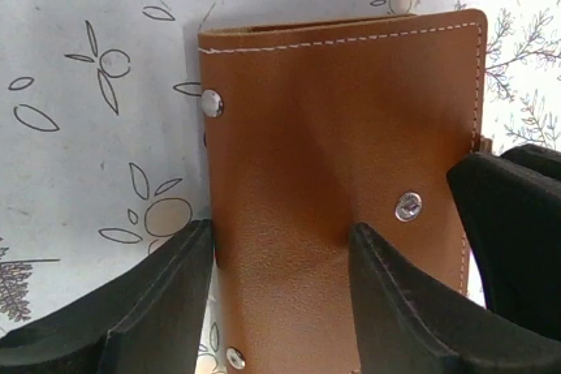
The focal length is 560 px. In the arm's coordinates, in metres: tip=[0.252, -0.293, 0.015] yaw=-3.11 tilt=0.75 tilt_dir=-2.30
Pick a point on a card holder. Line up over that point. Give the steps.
Card holder: at (339, 124)
Where the gripper would land: (279, 232)
Gap right in the image ≈ 0.014 m
Gap up in the image ≈ 0.029 m
Image right, in the arm's axes = (cos(yaw), sin(yaw)) = (cos(-3.11), sin(-3.11)) = (-1.000, -0.032)
Image up, in the arm's axes = (-sin(yaw), cos(yaw)) = (0.032, -1.000)
Move = gap right × image right + gap up × image up = 0.014 × (-1.000, -0.032) + 0.029 × (0.032, -1.000) = (-0.013, -0.029) m
Target = tip + move = (0.252, -0.293) + (-0.013, -0.029) = (0.239, -0.322) m
Length of the move = √((-0.013)² + (-0.029)²) = 0.032 m
Lined up already (within 0.02 m)? 0.032 ≥ 0.02, so no
